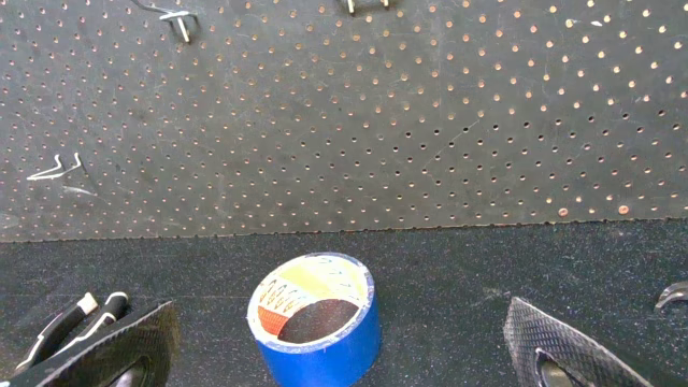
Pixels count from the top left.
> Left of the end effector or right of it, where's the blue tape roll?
left
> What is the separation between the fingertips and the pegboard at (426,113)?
25.1 centimetres
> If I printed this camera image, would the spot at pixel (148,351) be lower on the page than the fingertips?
yes
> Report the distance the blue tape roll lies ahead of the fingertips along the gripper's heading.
6.6 centimetres
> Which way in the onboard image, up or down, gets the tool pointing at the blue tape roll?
down
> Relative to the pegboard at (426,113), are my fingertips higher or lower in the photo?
lower
